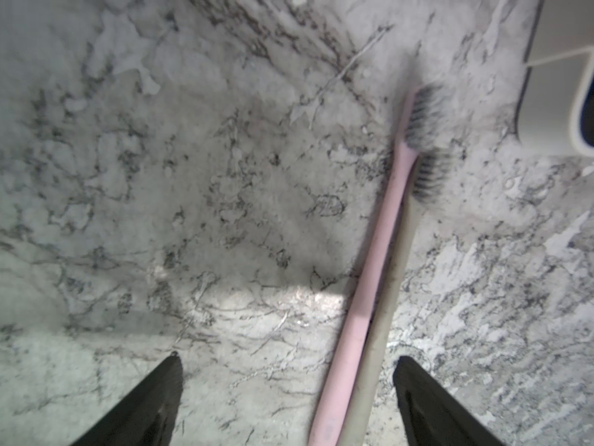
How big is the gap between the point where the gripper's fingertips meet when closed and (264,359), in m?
0.02

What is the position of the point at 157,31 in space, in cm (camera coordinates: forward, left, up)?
(7.1, 4.1, 5.2)

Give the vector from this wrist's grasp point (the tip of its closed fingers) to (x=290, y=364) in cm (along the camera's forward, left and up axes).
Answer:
(2.4, -0.2, -1.1)

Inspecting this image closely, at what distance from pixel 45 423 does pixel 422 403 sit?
0.15m

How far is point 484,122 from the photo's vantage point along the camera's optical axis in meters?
0.10

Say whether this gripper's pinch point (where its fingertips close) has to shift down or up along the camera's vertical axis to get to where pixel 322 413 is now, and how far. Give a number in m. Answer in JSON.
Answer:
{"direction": "down", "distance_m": 0.038}

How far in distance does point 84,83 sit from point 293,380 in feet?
0.45

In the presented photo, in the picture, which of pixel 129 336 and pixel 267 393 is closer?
pixel 129 336

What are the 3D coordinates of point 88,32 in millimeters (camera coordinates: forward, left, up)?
(68, 59, 50)

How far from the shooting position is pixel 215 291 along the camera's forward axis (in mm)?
99

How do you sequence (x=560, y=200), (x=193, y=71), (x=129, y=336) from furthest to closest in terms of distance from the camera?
1. (x=560, y=200)
2. (x=129, y=336)
3. (x=193, y=71)

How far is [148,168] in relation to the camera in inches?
3.19

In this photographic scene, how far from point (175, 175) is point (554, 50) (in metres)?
0.13

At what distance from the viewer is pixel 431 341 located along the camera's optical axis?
0.13 metres

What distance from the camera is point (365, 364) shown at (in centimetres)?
12.1

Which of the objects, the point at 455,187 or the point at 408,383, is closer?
the point at 408,383

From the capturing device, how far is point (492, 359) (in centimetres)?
14.6

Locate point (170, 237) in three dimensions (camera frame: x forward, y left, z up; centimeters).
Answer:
(8.9, 4.7, -0.5)

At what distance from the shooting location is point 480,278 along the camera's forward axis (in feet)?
0.41

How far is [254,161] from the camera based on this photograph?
0.287 feet

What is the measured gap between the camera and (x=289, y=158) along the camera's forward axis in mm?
89

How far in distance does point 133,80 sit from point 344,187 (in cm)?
7.7

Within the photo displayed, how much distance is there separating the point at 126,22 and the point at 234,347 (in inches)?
4.52

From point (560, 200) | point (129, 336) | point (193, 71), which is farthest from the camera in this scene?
point (560, 200)

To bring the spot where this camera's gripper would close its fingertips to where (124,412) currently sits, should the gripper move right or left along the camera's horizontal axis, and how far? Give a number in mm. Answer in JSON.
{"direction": "left", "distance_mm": 41}

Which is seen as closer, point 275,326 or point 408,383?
point 408,383

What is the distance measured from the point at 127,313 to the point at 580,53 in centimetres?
17.5
